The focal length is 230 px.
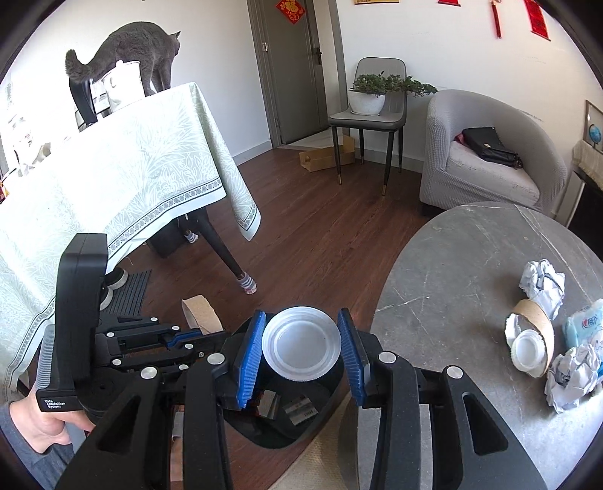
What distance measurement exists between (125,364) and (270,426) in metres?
0.544

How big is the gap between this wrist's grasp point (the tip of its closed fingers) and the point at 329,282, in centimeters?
73.7

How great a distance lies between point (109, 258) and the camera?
0.356 meters

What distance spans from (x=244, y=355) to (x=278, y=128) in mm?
2384

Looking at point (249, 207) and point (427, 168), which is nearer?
point (249, 207)

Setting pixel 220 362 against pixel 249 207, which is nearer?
pixel 220 362

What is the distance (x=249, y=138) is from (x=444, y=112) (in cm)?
171.8

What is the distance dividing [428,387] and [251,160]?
2.231 metres

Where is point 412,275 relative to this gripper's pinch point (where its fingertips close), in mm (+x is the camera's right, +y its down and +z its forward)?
(93, -18, 49)

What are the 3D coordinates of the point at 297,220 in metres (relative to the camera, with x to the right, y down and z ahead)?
(-0.015, -0.170, 1.170)

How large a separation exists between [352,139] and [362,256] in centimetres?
108.4

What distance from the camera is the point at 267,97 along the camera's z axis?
184.2 centimetres

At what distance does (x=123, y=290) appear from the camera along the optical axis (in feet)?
3.094

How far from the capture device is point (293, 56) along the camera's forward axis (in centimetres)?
172.8

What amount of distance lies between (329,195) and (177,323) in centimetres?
103.6

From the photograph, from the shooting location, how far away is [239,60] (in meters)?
1.454

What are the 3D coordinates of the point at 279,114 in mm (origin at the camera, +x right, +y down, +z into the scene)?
(-217, -1387, 1998)

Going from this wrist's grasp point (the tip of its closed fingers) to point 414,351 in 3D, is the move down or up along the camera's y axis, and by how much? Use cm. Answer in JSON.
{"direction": "down", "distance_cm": 2.9}

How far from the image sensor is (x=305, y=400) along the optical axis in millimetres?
533

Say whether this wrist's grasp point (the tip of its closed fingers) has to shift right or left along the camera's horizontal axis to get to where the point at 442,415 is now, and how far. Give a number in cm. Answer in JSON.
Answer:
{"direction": "right", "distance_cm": 4.6}

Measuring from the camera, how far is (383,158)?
154.6 cm

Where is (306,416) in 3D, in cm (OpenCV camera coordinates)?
(1.5, 42.4, 49.8)

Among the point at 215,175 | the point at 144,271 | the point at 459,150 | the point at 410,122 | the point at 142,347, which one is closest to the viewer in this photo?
the point at 142,347

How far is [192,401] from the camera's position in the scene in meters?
0.054

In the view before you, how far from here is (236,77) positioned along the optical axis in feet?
4.995

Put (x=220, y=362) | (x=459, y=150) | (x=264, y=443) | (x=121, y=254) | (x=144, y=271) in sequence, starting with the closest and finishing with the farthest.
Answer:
(x=220, y=362) → (x=264, y=443) → (x=121, y=254) → (x=459, y=150) → (x=144, y=271)

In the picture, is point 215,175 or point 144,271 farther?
point 144,271
